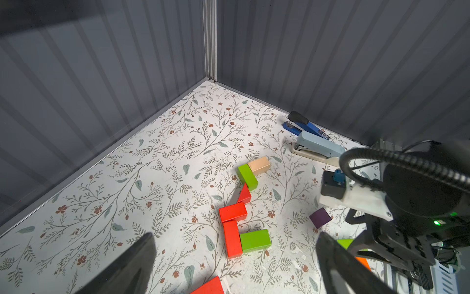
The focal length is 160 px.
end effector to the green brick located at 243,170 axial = 29.5 cm
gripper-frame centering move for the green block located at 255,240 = Right by 4.1 cm, then down by 22.0 cm
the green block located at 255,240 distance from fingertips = 27.2 cm
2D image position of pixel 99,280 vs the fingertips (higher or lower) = Lower
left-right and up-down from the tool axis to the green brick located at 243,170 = Right by 2.4 cm, then down by 15.9 cm
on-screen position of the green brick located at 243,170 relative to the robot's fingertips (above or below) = Above
